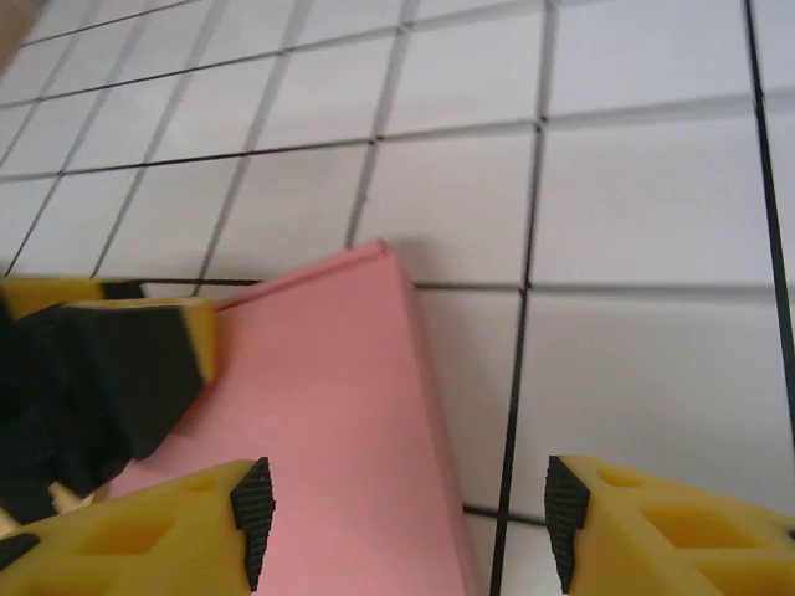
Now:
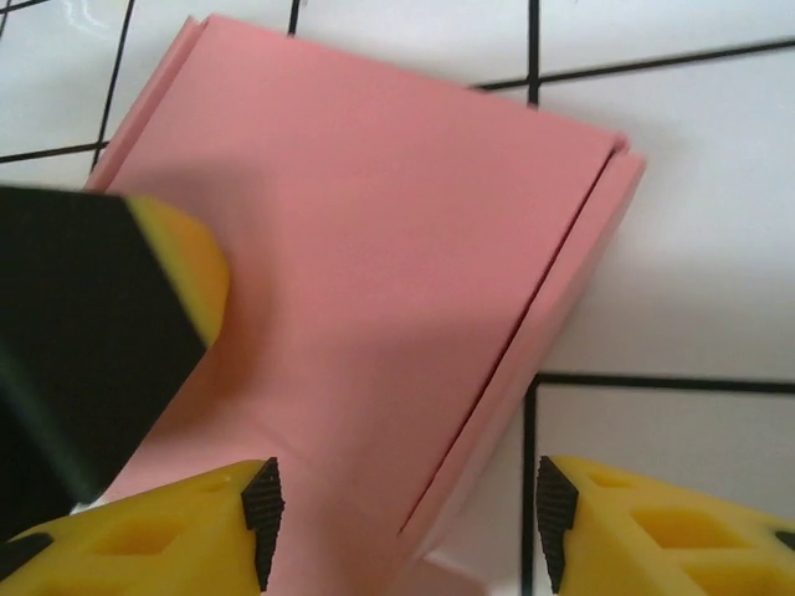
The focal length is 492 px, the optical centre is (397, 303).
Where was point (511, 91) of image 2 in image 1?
[508, 294]
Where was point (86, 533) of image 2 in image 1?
on the gripper
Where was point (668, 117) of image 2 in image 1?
[617, 332]
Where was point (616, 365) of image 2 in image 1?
hidden
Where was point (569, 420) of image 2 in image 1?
[527, 553]
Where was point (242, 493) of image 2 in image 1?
on the gripper
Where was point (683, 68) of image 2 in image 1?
[630, 298]
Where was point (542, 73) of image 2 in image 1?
[531, 284]
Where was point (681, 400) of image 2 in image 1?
hidden
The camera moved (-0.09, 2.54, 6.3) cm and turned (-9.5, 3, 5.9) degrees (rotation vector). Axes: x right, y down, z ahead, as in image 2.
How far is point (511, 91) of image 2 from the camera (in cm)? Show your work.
Same point in image 1: (508, 294)
Lens distortion: small
Corrected for the turn = (508, 294) rotated by (9.5, -3, -5.9) degrees = (477, 202)
Disparity in y = 202 - 91 = 111 px
Pixels from centre = 202 - 303 = -101 px
Depth = (focal length * move down - pixels from centre * move ahead) / disparity = (492 * 2.54 - (-101) * 6.3) / 111 = (1249.68 - (-636.3)) / 111 = 1885.98 / 111 = 17.0 cm
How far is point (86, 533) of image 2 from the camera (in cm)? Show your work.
Same point in image 1: it moves with the camera, so can't triangulate
Estimated depth ~ 6.4 cm
